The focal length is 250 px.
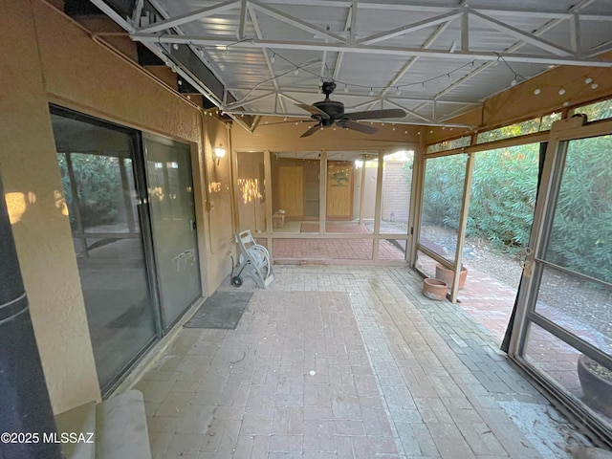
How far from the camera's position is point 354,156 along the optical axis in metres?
6.03

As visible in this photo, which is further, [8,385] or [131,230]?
[131,230]

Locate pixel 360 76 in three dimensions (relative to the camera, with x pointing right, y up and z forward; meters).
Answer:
(0.64, 1.77, 2.94)

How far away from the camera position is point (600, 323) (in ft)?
6.26

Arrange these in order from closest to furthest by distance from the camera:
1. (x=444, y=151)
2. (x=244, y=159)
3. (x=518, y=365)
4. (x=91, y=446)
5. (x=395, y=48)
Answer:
(x=91, y=446)
(x=395, y=48)
(x=518, y=365)
(x=444, y=151)
(x=244, y=159)

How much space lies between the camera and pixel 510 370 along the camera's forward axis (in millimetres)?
2518

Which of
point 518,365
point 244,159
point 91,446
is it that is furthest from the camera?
point 244,159

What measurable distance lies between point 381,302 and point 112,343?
129 inches

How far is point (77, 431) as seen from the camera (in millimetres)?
1408

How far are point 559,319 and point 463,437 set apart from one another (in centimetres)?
138

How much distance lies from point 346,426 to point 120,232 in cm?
247

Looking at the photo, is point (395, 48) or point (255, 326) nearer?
point (395, 48)

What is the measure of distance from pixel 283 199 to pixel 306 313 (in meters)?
3.40

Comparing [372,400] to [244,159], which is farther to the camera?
[244,159]

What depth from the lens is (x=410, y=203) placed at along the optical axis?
17.6 feet

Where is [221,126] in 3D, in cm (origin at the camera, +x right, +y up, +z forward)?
(-153, 186, 458)

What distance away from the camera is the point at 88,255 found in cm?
192

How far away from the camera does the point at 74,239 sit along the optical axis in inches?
69.9

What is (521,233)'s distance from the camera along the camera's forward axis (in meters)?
5.68

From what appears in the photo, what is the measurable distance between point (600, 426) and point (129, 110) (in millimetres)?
4422

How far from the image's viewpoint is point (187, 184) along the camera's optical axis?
11.5ft

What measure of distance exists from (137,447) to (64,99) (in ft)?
7.11

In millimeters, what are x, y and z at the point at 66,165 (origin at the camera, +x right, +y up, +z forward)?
(-1643, 436, 1736)
